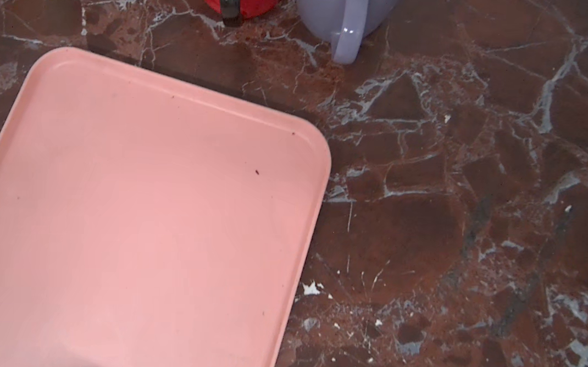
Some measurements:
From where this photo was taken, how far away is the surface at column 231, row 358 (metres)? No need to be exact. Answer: 0.27 metres
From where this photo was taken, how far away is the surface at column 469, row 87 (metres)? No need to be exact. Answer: 0.33 metres
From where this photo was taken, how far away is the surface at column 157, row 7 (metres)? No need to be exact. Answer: 0.32 metres
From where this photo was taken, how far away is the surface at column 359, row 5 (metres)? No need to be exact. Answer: 0.25 metres
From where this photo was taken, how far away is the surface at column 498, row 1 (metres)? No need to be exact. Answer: 0.34 metres
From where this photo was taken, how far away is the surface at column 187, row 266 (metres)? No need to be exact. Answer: 0.28 metres
